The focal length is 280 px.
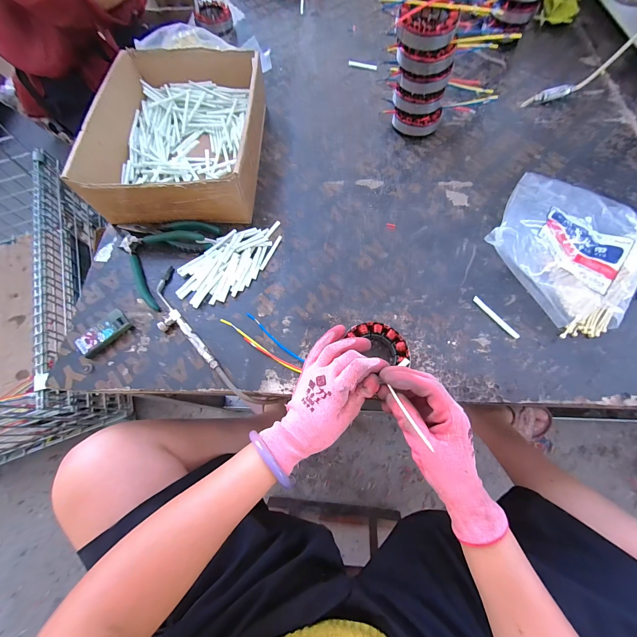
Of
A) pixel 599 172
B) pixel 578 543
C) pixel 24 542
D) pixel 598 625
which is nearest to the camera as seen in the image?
pixel 598 625

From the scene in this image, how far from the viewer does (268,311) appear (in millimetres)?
399

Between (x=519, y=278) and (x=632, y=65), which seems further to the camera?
(x=632, y=65)

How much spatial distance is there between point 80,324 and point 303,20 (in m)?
0.846

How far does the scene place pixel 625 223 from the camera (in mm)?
424

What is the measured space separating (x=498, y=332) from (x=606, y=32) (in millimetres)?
767

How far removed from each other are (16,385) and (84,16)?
0.925 meters

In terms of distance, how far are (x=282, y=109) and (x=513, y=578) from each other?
759 millimetres

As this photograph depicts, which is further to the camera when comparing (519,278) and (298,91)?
(298,91)

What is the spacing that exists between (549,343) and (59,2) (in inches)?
38.82

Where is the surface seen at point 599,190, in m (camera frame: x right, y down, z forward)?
(0.455, -0.207, 0.456)

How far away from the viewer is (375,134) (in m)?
0.533

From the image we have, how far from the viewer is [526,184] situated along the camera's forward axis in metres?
0.471

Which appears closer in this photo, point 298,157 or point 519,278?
point 519,278

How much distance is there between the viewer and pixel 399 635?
307 millimetres

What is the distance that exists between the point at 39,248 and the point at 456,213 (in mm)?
935

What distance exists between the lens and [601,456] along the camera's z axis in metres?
0.785

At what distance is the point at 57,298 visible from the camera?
0.680m

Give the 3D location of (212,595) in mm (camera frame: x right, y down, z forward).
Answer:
(-116, 304, 310)

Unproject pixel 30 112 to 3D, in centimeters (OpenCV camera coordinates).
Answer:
(-76.5, -54.8, 74.9)

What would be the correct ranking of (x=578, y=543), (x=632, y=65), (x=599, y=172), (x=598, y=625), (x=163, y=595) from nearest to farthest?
(x=163, y=595), (x=598, y=625), (x=578, y=543), (x=599, y=172), (x=632, y=65)

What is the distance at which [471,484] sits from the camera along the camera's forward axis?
263 millimetres

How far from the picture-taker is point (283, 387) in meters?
0.358
